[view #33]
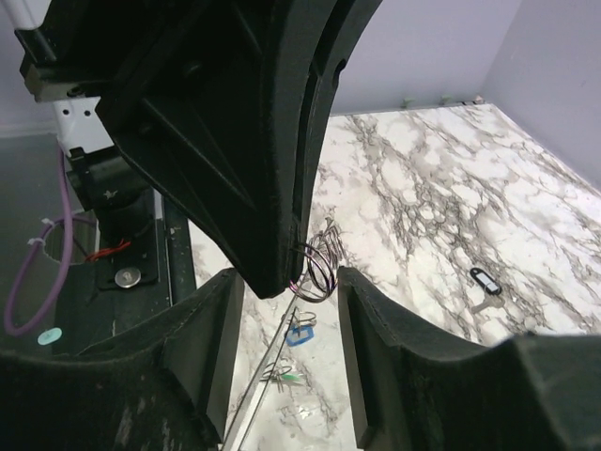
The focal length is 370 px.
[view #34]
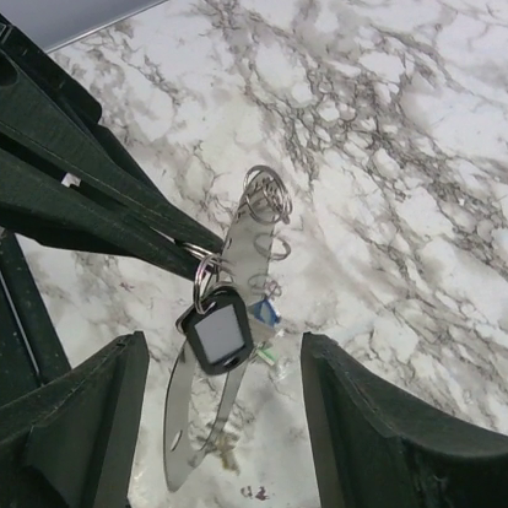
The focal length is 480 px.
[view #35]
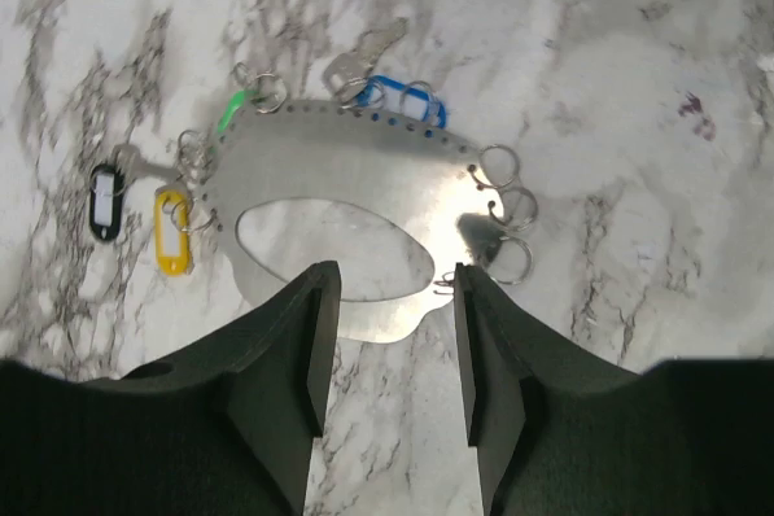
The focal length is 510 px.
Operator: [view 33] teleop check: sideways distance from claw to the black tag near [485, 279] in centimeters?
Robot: 25.4 cm to the right.
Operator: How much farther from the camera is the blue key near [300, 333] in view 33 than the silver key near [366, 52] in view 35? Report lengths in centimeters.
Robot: 16.6 cm.
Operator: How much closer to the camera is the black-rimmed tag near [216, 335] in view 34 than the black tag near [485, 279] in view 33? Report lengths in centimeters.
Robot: 34.5 cm.
